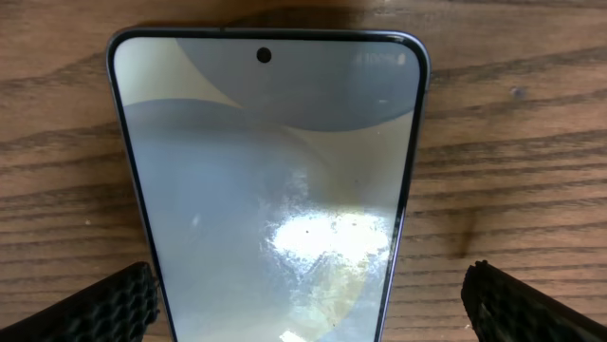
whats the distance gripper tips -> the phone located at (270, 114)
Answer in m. 0.052
